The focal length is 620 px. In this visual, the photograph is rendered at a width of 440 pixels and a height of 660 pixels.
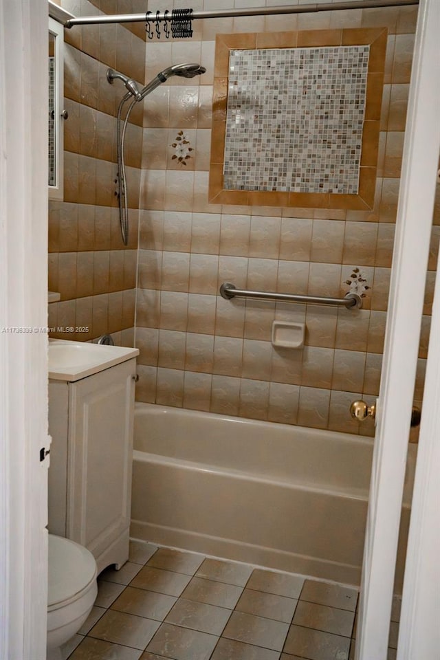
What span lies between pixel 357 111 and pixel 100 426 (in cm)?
179

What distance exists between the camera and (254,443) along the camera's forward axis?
303 cm

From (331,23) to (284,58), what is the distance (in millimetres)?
243

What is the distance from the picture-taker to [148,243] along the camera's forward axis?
127 inches

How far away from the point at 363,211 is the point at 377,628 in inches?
84.1

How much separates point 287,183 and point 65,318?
1202 millimetres

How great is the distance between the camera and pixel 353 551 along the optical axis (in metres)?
2.45

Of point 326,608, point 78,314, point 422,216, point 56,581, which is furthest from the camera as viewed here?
point 78,314

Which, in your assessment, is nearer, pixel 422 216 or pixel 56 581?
pixel 422 216

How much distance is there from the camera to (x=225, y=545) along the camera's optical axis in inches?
102

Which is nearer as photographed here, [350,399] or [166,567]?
[166,567]

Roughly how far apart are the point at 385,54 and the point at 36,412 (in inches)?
91.8

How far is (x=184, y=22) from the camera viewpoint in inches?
95.4

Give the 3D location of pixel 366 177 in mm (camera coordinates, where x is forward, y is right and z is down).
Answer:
(2824, 662, -690)

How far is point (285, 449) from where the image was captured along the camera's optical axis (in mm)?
2988

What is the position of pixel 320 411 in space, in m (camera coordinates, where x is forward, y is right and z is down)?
(3.03, 0.49, 0.40)

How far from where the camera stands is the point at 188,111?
3.04 metres

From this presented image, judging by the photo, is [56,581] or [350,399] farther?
[350,399]

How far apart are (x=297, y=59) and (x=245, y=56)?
0.25 meters

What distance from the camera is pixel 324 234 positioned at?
2922 millimetres

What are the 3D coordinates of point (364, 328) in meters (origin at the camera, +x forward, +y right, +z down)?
(2.93, 0.68, 0.00)

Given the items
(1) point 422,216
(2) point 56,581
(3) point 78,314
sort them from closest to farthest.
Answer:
(1) point 422,216 < (2) point 56,581 < (3) point 78,314

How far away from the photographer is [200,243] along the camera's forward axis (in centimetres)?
312
